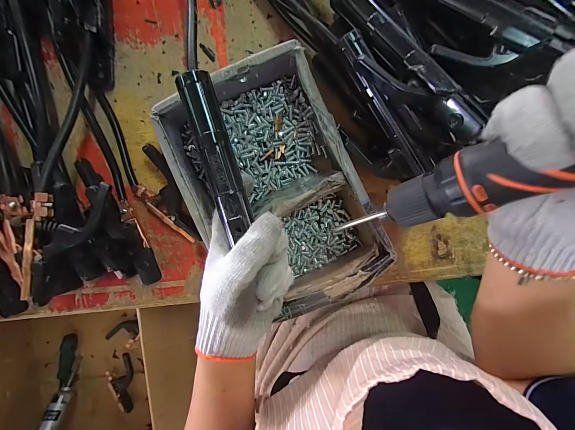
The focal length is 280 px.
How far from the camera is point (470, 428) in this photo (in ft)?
0.566

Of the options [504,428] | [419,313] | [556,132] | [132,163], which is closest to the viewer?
[556,132]

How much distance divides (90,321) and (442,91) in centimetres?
76.7

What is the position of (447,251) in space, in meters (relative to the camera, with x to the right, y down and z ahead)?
(0.211, 0.048, 0.362)

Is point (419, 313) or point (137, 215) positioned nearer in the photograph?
point (137, 215)

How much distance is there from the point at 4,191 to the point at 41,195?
0.073 m

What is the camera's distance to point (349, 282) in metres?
0.298

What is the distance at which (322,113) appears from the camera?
29.1 centimetres

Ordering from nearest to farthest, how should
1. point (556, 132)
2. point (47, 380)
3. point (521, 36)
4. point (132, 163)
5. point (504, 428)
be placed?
point (556, 132)
point (504, 428)
point (521, 36)
point (132, 163)
point (47, 380)

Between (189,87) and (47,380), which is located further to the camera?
(47,380)

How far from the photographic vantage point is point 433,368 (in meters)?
0.169

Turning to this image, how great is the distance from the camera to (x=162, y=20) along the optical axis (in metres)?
0.328

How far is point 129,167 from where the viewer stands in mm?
328

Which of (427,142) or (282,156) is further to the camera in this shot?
(282,156)

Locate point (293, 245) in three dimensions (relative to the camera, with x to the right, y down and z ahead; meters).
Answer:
(0.007, 0.037, 0.329)

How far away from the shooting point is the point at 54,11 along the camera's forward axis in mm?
268

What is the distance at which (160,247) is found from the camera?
33.8cm

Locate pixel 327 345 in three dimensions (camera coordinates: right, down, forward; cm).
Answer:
(5.3, 17.2, 36.1)

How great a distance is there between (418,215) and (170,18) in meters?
0.357

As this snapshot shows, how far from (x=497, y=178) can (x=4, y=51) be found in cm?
45.0

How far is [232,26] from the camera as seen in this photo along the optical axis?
13.15 inches

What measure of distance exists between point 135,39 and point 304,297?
0.359 metres

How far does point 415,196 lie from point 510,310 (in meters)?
0.151
